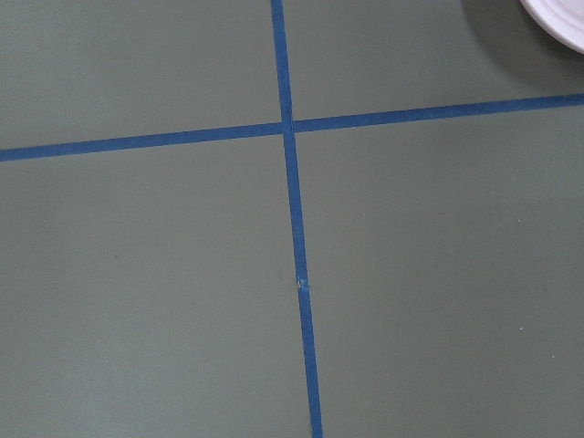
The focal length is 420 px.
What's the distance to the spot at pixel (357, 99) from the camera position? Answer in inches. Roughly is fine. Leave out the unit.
14

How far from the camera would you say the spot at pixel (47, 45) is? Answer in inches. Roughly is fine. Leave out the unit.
14

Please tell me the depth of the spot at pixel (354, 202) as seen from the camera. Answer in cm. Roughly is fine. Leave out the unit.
37

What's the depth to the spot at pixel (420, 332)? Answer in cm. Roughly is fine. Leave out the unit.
37

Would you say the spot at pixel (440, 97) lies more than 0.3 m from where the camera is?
yep

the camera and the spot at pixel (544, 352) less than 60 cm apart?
yep

